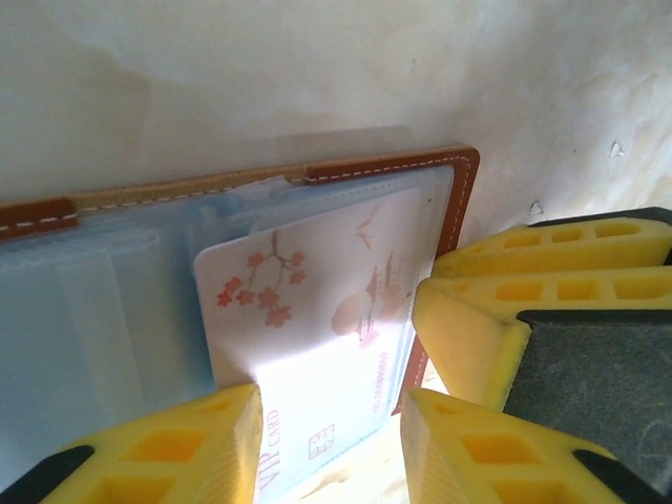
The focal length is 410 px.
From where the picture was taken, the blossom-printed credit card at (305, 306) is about 100mm away.
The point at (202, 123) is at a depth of 73mm.
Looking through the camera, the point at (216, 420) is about 73mm away.
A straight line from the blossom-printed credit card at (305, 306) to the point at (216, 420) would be 35mm long.
